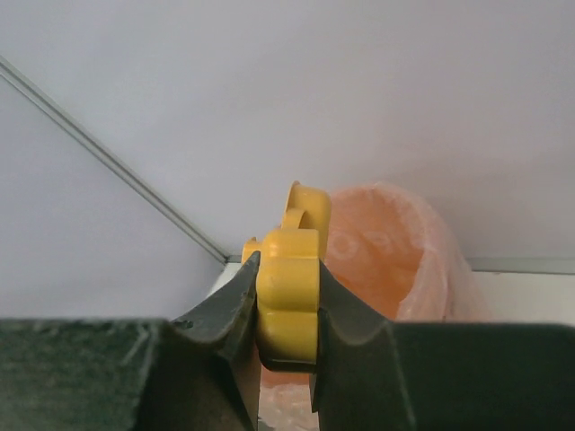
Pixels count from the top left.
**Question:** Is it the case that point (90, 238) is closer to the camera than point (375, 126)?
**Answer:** No

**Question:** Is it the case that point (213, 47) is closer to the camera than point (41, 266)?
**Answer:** Yes

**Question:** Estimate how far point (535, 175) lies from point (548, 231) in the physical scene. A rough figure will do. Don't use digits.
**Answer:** Four inches

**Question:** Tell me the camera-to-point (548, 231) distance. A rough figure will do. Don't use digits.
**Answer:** Seventeen inches

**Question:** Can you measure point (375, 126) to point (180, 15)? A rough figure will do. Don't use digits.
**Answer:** Eleven inches

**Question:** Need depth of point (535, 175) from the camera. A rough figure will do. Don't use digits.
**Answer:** Fifteen inches

